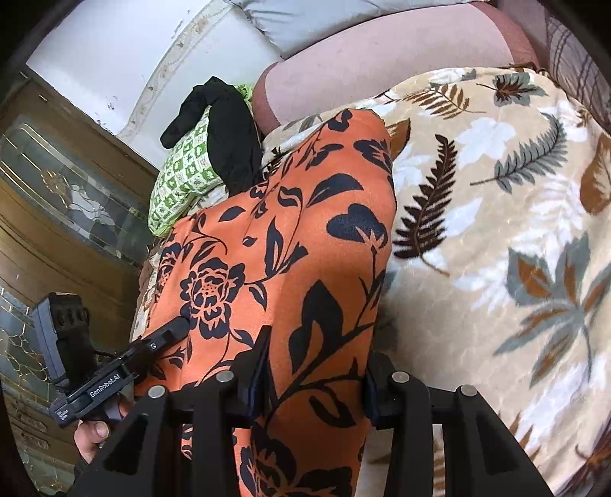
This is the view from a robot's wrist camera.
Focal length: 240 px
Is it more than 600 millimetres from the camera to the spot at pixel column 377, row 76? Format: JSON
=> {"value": false}
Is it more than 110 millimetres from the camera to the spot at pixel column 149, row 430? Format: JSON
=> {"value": false}
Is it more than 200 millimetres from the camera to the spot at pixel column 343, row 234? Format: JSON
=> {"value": false}
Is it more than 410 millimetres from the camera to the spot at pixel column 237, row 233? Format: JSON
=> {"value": false}
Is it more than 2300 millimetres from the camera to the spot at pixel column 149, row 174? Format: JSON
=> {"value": false}
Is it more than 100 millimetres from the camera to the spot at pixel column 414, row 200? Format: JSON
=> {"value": true}
